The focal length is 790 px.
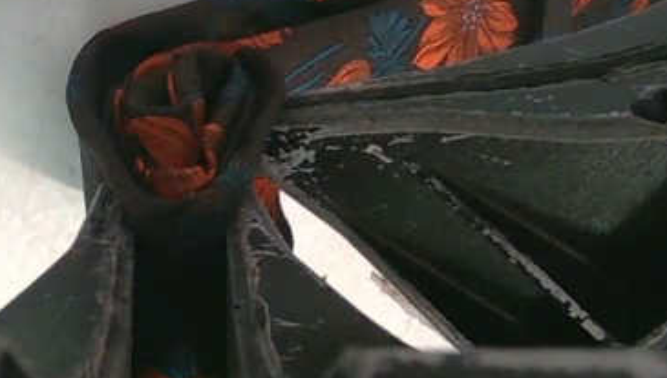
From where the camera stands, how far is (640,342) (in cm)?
14.4

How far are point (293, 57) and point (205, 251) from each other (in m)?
0.090

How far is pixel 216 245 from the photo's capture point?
4.69 inches

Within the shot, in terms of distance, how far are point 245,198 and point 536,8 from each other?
0.513ft

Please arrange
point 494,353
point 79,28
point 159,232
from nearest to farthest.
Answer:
point 494,353
point 159,232
point 79,28

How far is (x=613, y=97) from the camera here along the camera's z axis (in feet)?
0.440

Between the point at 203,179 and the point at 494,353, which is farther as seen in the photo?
the point at 203,179

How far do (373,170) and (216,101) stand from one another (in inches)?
1.33

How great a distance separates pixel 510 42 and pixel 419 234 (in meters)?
0.111

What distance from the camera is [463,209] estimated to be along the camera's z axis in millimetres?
151

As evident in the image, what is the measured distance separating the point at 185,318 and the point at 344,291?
0.526 ft

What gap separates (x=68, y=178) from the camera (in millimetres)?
183

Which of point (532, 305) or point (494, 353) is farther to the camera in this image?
point (532, 305)

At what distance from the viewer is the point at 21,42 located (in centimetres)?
16.0

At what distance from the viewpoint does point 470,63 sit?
159 millimetres

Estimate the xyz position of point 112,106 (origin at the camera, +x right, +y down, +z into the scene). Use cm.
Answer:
(-4.0, -1.5, 13.8)

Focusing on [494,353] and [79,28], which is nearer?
[494,353]

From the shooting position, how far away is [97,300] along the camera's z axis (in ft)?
0.285

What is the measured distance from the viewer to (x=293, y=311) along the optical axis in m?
0.087

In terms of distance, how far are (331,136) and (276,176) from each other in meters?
0.017

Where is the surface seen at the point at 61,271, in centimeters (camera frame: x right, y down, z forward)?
(-3.4, 1.0, 9.6)

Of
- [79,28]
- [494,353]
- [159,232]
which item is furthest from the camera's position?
[79,28]

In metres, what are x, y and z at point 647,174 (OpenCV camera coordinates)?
(0.049, -0.003, 0.136)
